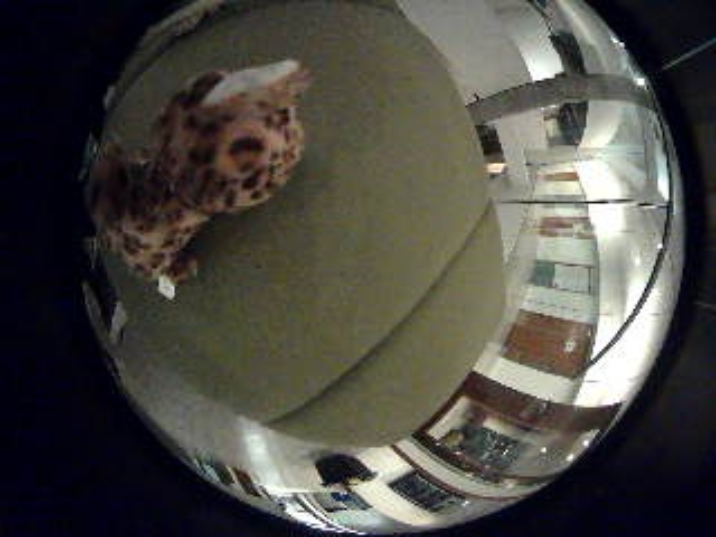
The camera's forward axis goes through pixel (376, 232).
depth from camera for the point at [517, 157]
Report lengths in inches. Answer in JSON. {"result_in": 127.0}
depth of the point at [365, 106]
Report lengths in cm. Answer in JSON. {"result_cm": 18.4}
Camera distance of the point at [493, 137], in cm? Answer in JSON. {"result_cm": 482.7}
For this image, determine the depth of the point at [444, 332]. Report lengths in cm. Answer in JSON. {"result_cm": 31.0}
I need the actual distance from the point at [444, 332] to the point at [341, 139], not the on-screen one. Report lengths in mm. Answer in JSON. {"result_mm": 398}
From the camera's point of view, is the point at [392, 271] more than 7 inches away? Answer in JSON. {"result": true}
